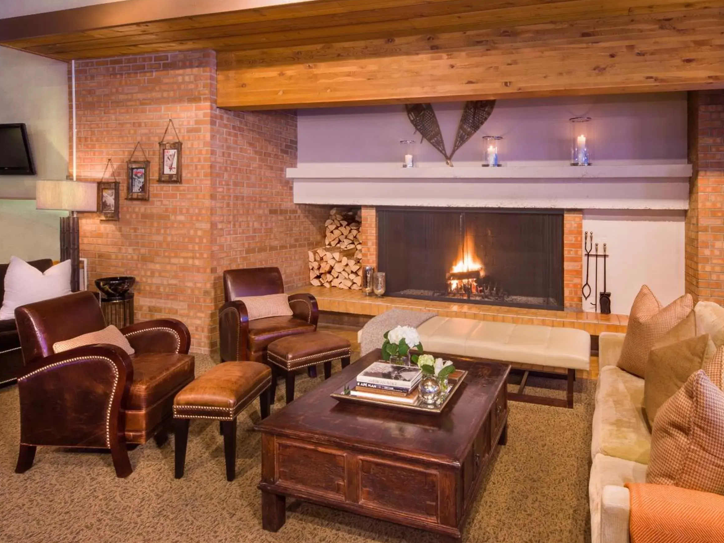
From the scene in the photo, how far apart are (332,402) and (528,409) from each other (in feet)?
5.37

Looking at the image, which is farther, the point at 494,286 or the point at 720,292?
the point at 494,286

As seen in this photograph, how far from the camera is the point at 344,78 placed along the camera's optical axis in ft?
14.7

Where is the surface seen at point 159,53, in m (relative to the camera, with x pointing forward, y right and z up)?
(5.04, -1.82, 1.96)

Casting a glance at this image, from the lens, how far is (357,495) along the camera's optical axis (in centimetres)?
213

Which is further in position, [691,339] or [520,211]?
[520,211]

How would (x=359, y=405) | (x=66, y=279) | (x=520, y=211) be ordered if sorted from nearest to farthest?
(x=359, y=405), (x=66, y=279), (x=520, y=211)

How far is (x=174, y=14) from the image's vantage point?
13.1 ft

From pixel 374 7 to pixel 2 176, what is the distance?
4425 mm

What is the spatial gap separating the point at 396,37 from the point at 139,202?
2813mm

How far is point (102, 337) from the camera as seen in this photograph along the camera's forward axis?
10.3ft

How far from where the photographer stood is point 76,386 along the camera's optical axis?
2.74 metres

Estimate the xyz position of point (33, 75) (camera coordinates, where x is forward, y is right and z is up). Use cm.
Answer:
(561, -327, 195)

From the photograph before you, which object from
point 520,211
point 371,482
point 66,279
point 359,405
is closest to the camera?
point 371,482

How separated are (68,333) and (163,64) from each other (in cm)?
295

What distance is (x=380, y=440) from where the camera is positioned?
2.11 meters

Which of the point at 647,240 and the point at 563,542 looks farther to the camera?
the point at 647,240

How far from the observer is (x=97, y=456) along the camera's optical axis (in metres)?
2.99

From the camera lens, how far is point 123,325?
5060mm

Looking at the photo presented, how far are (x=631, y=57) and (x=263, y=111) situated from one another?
10.9 ft

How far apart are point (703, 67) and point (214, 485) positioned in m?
3.88

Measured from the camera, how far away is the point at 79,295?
3.37 m

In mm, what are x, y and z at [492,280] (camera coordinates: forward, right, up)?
(5322, 1272, -84)
